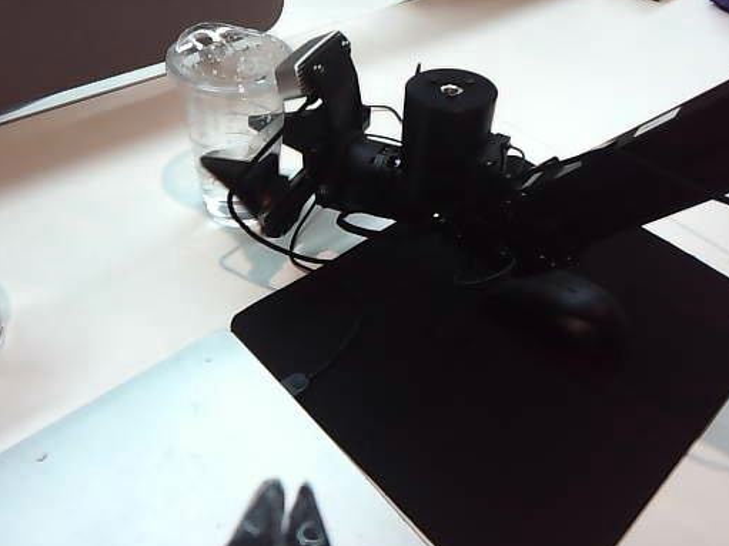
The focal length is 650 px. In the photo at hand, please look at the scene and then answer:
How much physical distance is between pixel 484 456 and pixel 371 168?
0.22 m

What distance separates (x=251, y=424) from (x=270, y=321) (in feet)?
0.31

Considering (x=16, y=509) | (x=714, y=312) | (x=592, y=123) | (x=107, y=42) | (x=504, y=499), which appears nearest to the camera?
(x=16, y=509)

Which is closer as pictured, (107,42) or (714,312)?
(714,312)

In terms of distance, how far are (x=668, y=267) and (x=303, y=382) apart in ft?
1.11

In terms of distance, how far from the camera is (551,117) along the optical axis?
73.3cm

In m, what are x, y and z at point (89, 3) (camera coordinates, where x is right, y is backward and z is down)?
(-0.259, -0.600, -0.254)

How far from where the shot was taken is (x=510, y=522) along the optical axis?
1.314 ft

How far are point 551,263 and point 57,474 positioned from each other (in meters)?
0.34

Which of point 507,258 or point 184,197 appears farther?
point 184,197

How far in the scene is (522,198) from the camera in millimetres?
439

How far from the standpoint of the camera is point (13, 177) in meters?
0.58

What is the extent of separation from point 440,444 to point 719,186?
226 mm

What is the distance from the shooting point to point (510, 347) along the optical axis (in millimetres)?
492

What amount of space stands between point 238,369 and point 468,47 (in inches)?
22.85

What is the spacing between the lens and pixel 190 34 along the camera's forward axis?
1.591 ft

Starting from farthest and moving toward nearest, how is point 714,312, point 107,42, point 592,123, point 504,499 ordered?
point 592,123
point 107,42
point 714,312
point 504,499

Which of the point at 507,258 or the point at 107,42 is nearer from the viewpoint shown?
the point at 507,258

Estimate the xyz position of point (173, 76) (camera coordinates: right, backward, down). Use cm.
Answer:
(-14.0, -46.9, -14.5)

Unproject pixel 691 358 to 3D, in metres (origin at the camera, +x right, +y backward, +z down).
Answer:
(0.248, -0.503, 0.065)

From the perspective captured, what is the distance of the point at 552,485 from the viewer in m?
0.42

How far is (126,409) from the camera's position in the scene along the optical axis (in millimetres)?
410

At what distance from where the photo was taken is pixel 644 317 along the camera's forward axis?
0.53 metres
